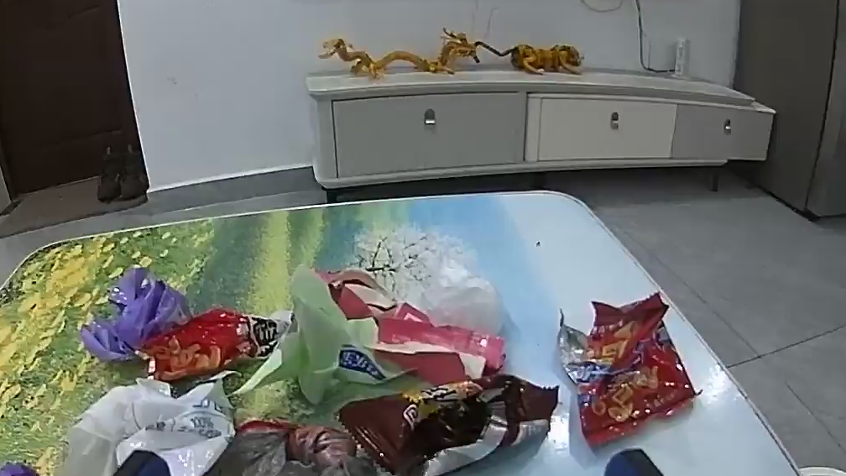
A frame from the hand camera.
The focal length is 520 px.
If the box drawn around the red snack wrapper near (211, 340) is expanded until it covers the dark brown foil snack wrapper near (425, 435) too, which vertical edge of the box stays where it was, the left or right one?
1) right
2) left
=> 2
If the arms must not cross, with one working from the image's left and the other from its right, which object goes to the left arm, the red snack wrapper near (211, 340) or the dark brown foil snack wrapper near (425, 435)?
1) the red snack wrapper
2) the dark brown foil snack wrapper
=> 1
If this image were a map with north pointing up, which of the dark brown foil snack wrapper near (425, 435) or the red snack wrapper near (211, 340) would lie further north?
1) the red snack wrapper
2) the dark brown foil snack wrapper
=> 1
